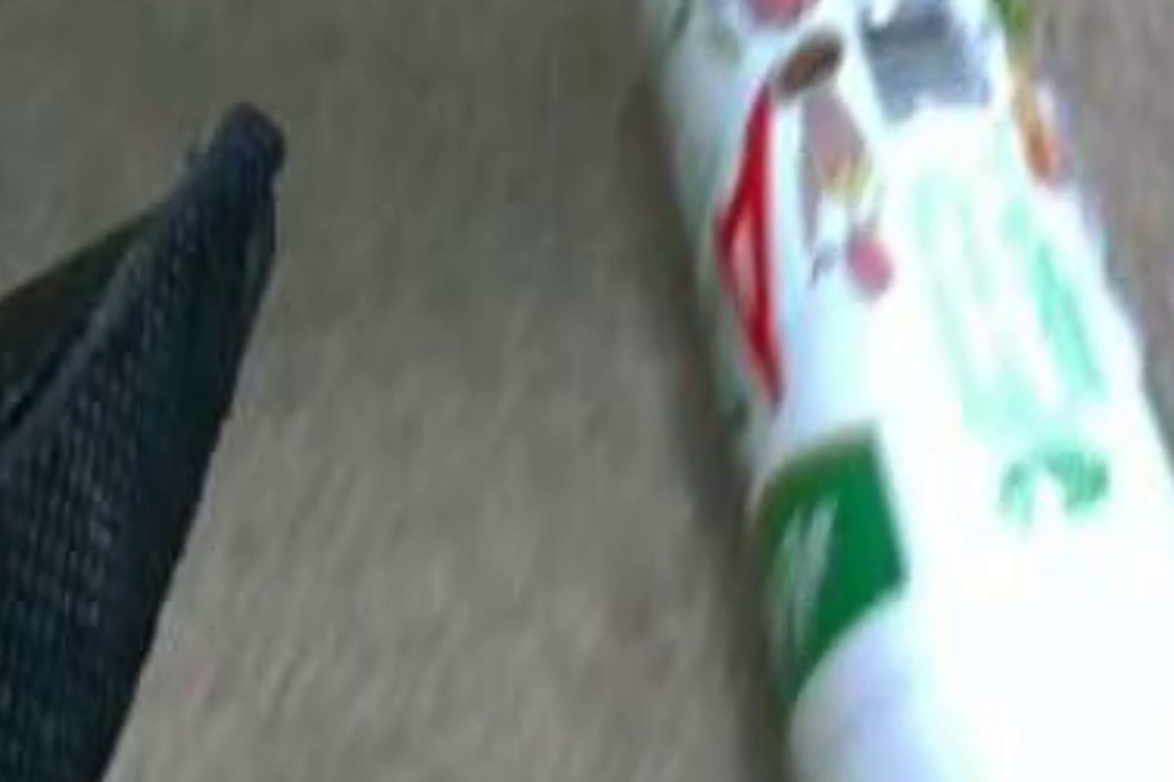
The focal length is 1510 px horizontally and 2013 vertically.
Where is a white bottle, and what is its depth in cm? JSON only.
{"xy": [1004, 643], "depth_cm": 16.1}
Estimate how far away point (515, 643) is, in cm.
18.5
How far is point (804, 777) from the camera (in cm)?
17.0
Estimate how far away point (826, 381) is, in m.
0.174
